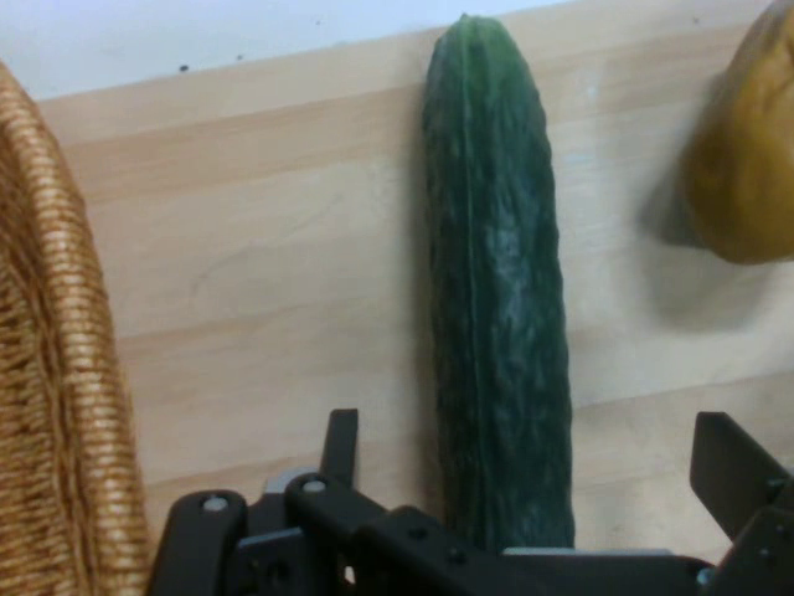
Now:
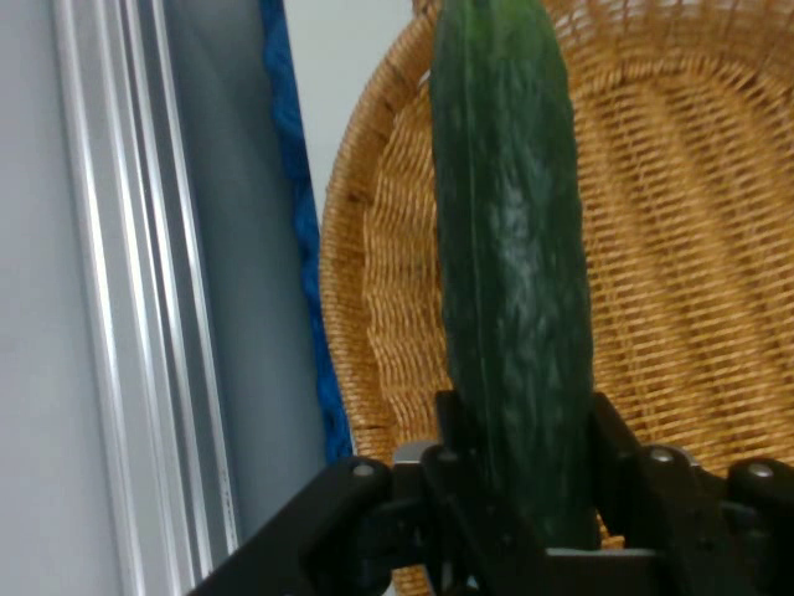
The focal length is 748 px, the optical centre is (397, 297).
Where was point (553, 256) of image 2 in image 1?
moved
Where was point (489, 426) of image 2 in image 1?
moved
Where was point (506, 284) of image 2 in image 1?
moved
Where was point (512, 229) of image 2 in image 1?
moved
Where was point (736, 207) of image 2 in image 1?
out of view
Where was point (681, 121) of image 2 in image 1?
out of view
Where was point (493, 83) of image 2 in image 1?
moved
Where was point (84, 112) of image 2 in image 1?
out of view
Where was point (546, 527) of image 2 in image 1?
moved
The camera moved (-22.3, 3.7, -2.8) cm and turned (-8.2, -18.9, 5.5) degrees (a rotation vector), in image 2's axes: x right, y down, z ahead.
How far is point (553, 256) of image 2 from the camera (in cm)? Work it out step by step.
Same point in image 1: it moved, so can't triangulate
Depth ~ 15.1 cm
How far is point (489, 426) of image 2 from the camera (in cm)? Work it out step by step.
Same point in image 1: it moved, so can't triangulate
Depth ~ 15.1 cm
